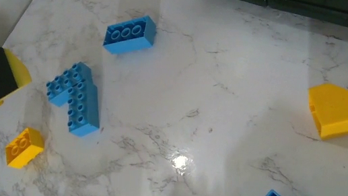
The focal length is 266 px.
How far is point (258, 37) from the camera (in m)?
0.262
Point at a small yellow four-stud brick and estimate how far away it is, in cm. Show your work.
Pixel: (25, 146)
Endpoints: (7, 164), (40, 134)
Size in the image = sqrt((40 - 7)**2 + (164 - 134)**2) = 45 px
Physical size ~ 5.6 cm
Depth = focal length * physical size / size in the image = 266 * 5.6 / 45 = 33.1 cm
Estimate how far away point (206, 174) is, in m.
0.238
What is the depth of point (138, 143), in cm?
28.5
